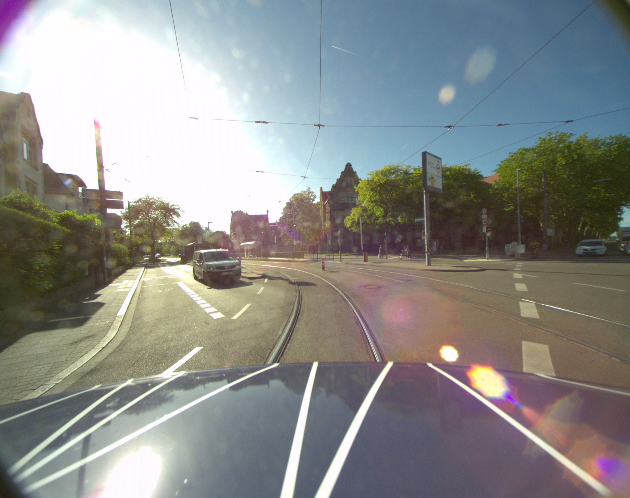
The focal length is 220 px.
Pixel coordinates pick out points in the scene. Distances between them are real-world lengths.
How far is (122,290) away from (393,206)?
27124 millimetres

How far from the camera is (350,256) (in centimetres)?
3681

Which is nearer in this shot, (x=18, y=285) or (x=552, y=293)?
(x=18, y=285)

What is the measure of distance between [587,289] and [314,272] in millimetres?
12535

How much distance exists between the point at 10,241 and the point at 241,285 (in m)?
7.19

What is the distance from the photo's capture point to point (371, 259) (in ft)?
98.1

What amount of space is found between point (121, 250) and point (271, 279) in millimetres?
16386

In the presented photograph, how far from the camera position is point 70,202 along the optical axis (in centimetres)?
2524

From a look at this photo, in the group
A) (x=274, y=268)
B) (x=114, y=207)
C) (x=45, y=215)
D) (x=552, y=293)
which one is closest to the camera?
(x=552, y=293)

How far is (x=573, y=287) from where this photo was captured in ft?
25.3

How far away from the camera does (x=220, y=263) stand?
1163 centimetres

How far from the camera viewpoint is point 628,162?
31.7m

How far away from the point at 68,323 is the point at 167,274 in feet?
49.4

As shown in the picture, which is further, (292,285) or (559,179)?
(559,179)

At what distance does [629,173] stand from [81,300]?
57.4 m

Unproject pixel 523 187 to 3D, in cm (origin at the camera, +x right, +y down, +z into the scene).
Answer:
(2976, -923, 3179)

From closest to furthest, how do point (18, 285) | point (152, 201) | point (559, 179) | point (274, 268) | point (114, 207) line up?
point (18, 285), point (114, 207), point (274, 268), point (559, 179), point (152, 201)

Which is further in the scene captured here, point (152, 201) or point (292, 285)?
point (152, 201)

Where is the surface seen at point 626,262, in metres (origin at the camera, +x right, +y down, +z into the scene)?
(23.08, 0.79, 16.47)

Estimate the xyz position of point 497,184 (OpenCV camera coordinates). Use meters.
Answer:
(28.77, -10.59, 35.02)

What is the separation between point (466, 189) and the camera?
33626mm

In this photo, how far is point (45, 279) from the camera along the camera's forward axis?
5607 mm

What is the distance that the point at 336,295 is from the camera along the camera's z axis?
8251mm
